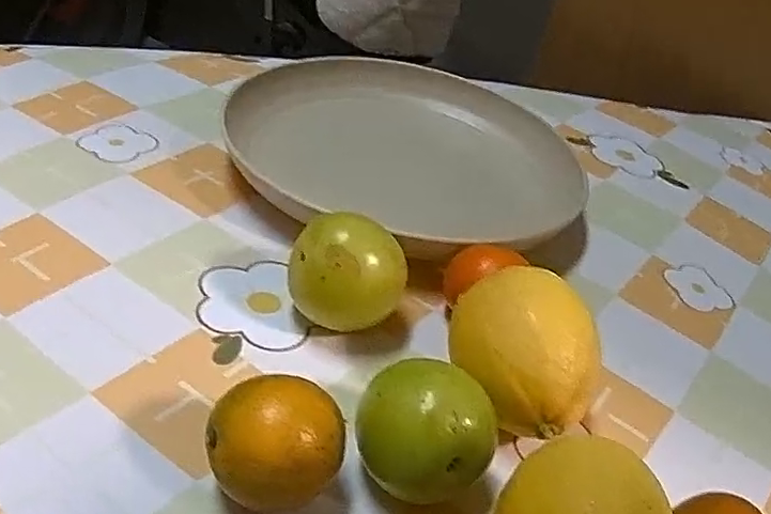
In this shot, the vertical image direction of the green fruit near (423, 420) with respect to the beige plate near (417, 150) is down.
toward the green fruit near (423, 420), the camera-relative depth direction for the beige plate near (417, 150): closer
